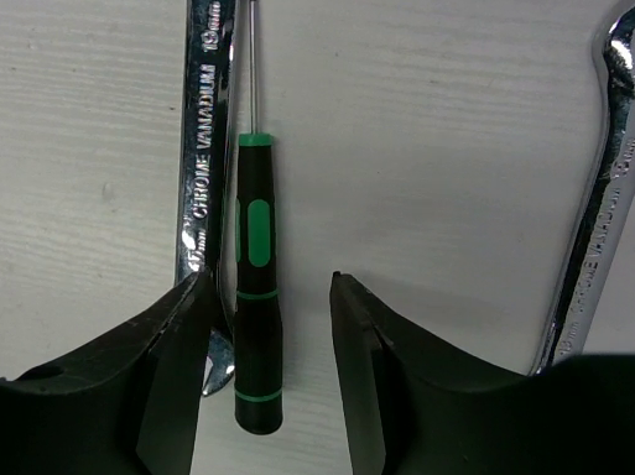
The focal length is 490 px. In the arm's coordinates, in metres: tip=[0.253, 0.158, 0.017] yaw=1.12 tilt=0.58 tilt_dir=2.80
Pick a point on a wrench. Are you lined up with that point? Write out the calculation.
Wrench: pixel (629, 56)
Going straight down, the gripper lands at: (270, 277)
Offset right in the image ≈ 0.101 m
Offset up in the image ≈ 0.066 m
Image right, in the arm's axes = (cos(yaw), sin(yaw)) = (cos(1.12), sin(1.12)) = (0.436, 0.900)
Image up, in the arm's axes = (-sin(yaw), cos(yaw)) = (-0.900, 0.436)
Move = offset right × image right + offset up × image up = 0.101 × (0.436, 0.900) + 0.066 × (-0.900, 0.436) = (-0.015, 0.120) m
Target = tip + move = (0.253, 0.158) + (-0.015, 0.120) = (0.238, 0.278) m
Length of the move = √((-0.015)² + 0.120²) = 0.121 m
Lined up (within 0.02 m)? 0.121 ≥ 0.02, so no
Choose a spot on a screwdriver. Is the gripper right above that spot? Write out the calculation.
Screwdriver: pixel (258, 319)
Going straight down, the gripper lands at: (270, 277)
Offset right in the image ≈ -0.003 m
Offset up in the image ≈ -0.014 m
Image right, in the arm's axes = (cos(yaw), sin(yaw)) = (cos(1.12), sin(1.12)) = (0.436, 0.900)
Image up, in the arm's axes = (-sin(yaw), cos(yaw)) = (-0.900, 0.436)
Move = offset right × image right + offset up × image up = -0.003 × (0.436, 0.900) + (-0.014) × (-0.900, 0.436) = (0.011, -0.009) m
Target = tip + move = (0.253, 0.158) + (0.011, -0.009) = (0.264, 0.149) m
Length of the move = √(0.011² + (-0.009)²) = 0.014 m
Lined up (within 0.02 m)? 0.014 < 0.02, so yes
